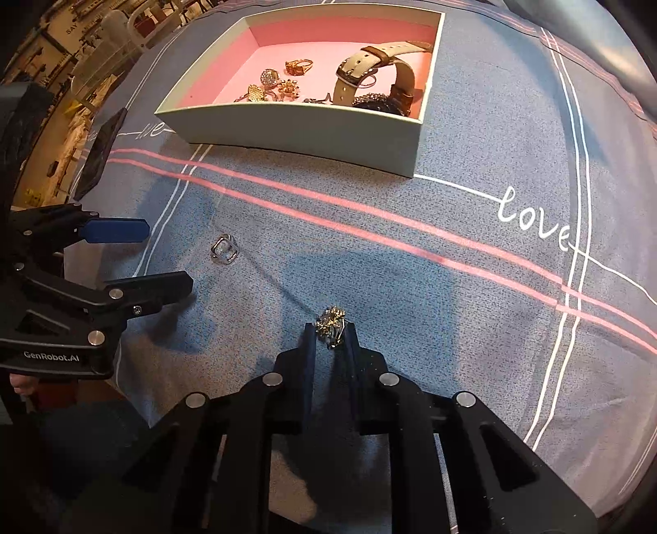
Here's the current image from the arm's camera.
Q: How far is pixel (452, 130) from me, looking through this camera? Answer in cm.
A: 13.5
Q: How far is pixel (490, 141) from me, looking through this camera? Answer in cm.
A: 12.8
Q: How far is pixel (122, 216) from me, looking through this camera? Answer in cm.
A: 18.6
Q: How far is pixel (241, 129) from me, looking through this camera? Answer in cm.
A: 14.3
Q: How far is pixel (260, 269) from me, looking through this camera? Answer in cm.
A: 14.5
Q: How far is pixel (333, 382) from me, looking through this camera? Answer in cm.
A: 12.2
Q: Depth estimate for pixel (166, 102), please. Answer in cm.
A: 14.4
